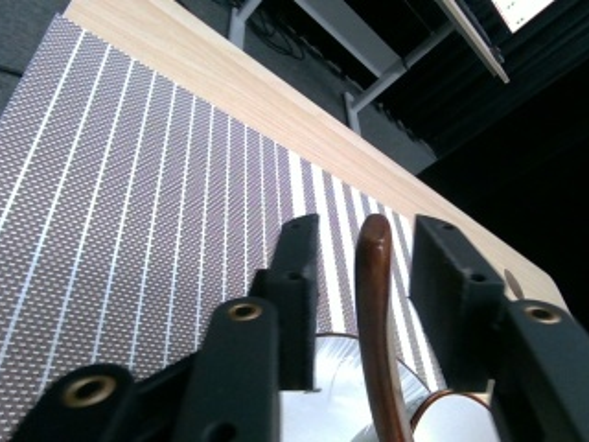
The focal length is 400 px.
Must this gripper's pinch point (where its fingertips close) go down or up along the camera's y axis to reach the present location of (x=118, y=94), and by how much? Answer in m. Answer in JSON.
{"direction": "up", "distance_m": 0.073}

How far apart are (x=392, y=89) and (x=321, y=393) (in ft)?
8.17

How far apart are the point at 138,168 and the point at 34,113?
4.6 centimetres

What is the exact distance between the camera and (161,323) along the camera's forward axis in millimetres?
169

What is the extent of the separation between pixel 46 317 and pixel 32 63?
0.394ft

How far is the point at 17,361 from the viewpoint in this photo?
132 millimetres

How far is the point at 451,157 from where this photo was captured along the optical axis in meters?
1.64

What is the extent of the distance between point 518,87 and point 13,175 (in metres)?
2.59

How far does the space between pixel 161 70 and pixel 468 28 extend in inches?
62.06

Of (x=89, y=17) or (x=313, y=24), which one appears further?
(x=313, y=24)

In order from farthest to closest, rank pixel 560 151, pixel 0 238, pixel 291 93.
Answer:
pixel 560 151
pixel 291 93
pixel 0 238

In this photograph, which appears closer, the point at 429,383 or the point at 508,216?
the point at 429,383

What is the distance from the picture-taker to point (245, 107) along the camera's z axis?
0.29 metres

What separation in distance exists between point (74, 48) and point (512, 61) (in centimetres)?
245.7

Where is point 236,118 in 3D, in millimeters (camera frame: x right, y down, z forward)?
(-39, -70, 277)

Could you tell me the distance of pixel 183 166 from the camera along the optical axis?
0.22m

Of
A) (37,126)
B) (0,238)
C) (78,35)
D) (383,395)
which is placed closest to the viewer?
(383,395)

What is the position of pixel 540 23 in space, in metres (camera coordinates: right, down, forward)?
(1.289, -1.041, 1.972)

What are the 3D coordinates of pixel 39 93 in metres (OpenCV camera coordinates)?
(-0.112, -0.057, 0.186)

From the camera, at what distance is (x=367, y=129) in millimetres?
2209

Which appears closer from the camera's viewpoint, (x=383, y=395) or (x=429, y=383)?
(x=383, y=395)

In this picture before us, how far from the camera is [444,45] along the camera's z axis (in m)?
2.17

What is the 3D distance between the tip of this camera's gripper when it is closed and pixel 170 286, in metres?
0.10

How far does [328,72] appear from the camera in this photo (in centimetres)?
227.2

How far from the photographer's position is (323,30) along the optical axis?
2.21 m

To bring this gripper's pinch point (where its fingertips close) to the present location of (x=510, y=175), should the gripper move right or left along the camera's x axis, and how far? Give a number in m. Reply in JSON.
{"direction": "right", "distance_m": 0.876}

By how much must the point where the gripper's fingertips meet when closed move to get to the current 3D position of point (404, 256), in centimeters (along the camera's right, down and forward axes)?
(7.5, 2.4, 22.8)
